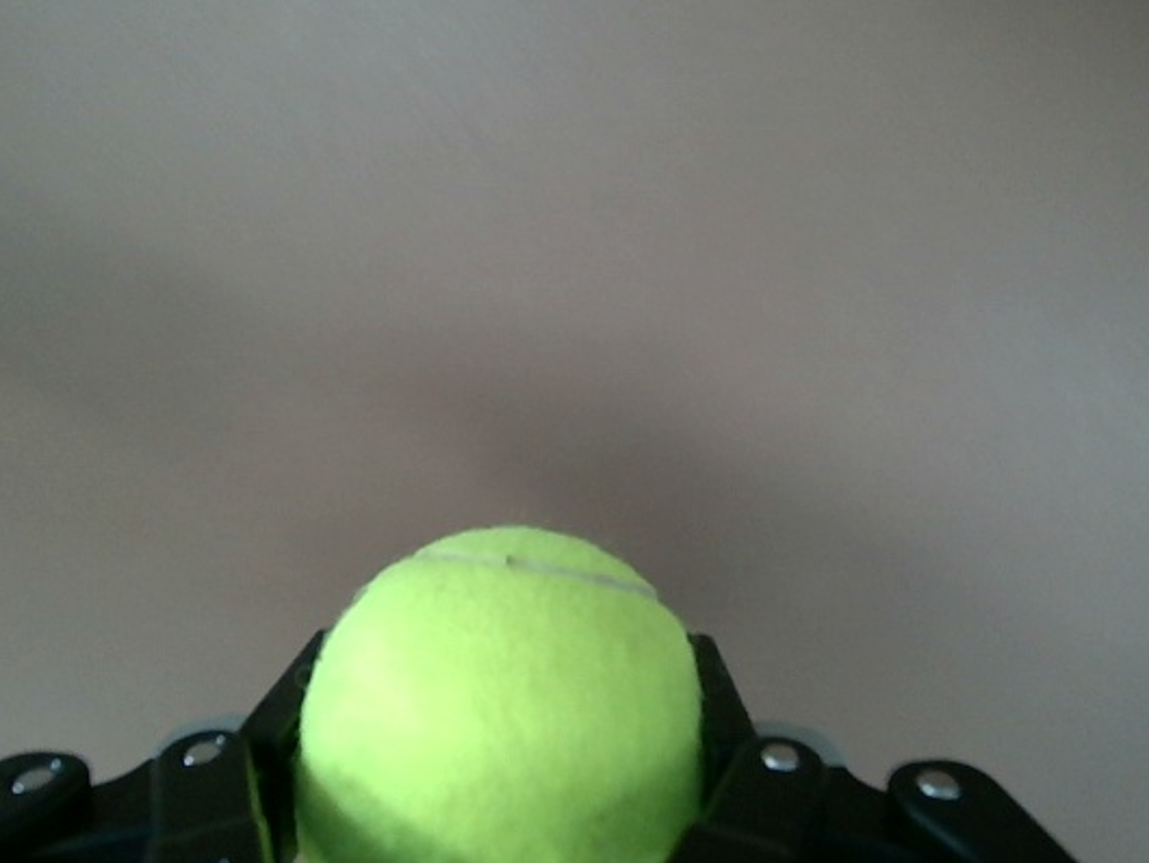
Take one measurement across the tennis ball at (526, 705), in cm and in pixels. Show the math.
Real size: about 6.1 cm
Edge pixels: (304, 705), (699, 705)
Size in pixels = 699 - 304 = 395 px
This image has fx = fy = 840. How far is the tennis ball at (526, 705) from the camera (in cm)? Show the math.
Depth = focal length * real size / size in pixels = 840 * 6.1 / 395 = 13.0 cm
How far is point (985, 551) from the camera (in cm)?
33.2
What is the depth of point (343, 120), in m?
0.296
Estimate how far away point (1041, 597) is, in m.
0.336
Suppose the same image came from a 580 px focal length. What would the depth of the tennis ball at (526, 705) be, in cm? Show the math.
Depth = focal length * real size / size in pixels = 580 * 6.1 / 395 = 9.0 cm
